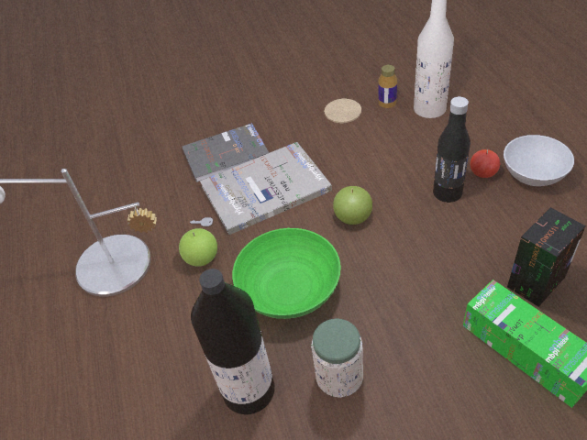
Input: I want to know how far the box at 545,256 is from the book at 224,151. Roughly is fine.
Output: As the crow flies, the box at 545,256 to the book at 224,151 is 74 centimetres.
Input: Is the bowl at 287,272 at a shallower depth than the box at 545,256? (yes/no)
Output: No.
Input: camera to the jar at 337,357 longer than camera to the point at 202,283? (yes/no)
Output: Yes.
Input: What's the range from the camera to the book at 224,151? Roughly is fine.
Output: The picture puts the book at 224,151 at a depth of 138 centimetres.
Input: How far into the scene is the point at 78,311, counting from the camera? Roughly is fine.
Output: The camera is separated from the point at 78,311 by 113 centimetres.
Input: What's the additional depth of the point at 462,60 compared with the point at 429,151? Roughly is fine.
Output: The point at 462,60 is more remote from the camera than the point at 429,151 by 21 centimetres.
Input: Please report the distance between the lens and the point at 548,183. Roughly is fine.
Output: Seen from the camera, the point at 548,183 lies at a depth of 119 centimetres.
